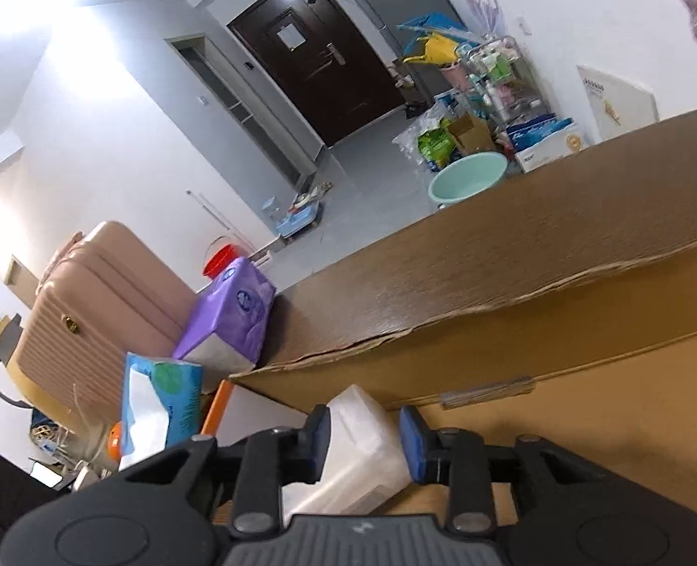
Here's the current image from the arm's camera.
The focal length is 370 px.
[request] what is distance of the point at (657,396) to the camera
[centimeters]
[reply] 13
[request] Could you estimate how far the point at (209,156) is from the camera? [centimeters]
[reply] 245
[request] For this image, determine the depth of the point at (285,243). [centimeters]
[reply] 292
[request] What's the distance from my viewpoint to the point at (158,238)? [centimeters]
[reply] 277
